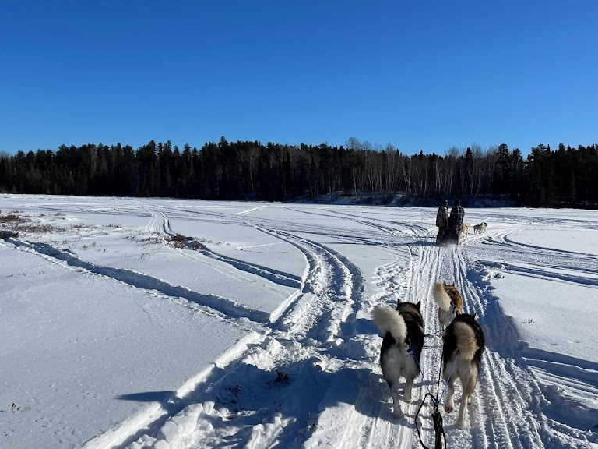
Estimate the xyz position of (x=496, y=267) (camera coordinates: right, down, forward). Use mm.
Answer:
(5616, 1233, 11412)

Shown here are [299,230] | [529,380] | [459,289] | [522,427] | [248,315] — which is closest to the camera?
[522,427]

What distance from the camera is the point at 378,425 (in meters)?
3.85

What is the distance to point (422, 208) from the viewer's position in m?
41.3

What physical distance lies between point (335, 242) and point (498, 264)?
6612 mm

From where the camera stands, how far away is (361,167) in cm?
7506

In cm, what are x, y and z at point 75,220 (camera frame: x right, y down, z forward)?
(-1446, -27, 2638)

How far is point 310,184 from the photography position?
76539 mm

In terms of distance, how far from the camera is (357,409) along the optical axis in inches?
160

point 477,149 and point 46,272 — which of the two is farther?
point 477,149

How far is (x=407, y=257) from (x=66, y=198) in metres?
54.6

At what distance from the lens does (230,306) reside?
7437 millimetres

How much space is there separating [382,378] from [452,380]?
0.98m

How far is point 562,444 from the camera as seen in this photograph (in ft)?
11.5

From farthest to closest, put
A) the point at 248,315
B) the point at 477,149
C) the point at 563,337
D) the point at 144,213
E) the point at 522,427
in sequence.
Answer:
1. the point at 477,149
2. the point at 144,213
3. the point at 248,315
4. the point at 563,337
5. the point at 522,427

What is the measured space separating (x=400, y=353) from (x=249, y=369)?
6.15 feet

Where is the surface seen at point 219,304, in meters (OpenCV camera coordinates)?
(-1.48, 1.49, 7.59)

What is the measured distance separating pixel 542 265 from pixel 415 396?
9.23m

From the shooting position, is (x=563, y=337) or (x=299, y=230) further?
(x=299, y=230)

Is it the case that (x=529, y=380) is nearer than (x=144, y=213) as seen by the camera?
Yes

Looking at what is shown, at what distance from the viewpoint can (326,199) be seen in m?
71.1

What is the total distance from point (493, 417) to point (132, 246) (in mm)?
13543

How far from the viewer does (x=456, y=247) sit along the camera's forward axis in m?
15.5
